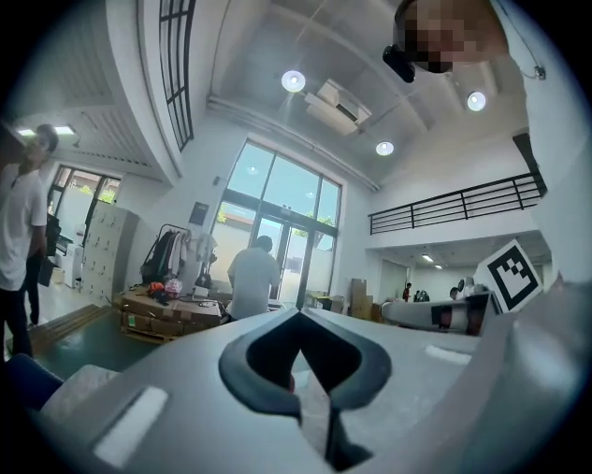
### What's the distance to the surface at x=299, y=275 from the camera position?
about 369.5 cm

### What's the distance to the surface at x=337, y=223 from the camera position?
about 444.2 cm

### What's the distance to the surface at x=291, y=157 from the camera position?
about 396.2 cm

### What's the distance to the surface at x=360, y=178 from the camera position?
about 441.4 cm

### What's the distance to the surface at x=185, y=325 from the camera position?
about 123.4 cm

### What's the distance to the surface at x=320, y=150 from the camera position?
about 373.0 cm

